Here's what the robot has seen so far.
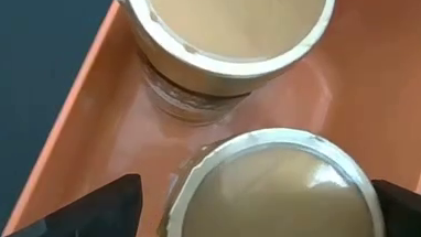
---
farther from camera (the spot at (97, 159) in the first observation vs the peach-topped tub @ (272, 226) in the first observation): the spot at (97, 159) in the first observation
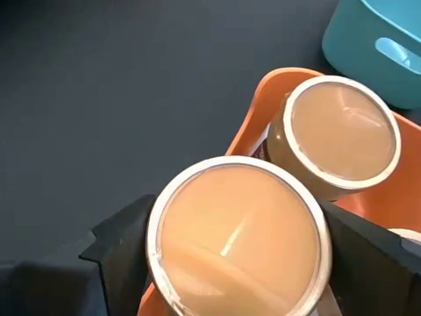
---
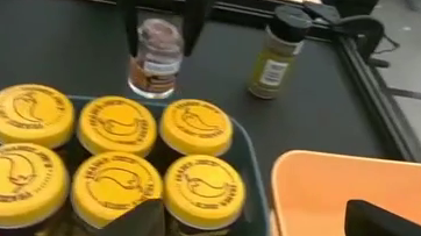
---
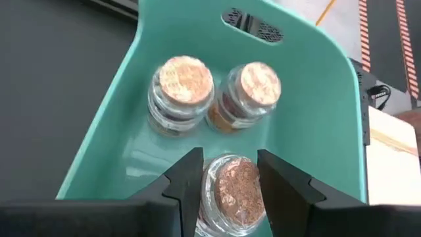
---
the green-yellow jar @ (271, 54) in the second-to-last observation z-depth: 438 mm
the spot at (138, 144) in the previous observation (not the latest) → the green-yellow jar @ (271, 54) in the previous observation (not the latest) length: 243 mm
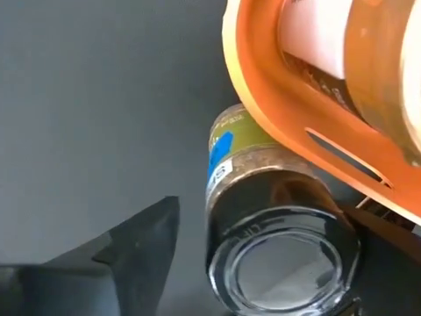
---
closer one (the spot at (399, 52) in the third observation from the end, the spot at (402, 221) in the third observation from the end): the spot at (402, 221) in the third observation from the end
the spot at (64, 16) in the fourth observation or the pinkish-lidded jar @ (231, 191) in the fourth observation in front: the pinkish-lidded jar @ (231, 191) in the fourth observation
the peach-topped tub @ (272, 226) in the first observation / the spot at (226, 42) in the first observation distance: 50 mm
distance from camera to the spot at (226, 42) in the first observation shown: 97 mm
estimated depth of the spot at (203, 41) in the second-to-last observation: 164 mm
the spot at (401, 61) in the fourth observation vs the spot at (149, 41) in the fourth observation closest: the spot at (149, 41) in the fourth observation
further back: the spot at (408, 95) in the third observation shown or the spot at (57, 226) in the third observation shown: the spot at (408, 95) in the third observation shown
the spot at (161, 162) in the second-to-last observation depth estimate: 160 mm
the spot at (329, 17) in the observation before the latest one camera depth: 1731 mm
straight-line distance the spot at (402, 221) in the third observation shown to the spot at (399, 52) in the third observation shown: 2761 mm
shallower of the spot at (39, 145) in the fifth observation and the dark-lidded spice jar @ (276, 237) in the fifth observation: the dark-lidded spice jar @ (276, 237) in the fifth observation
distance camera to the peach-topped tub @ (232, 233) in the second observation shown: 89 mm
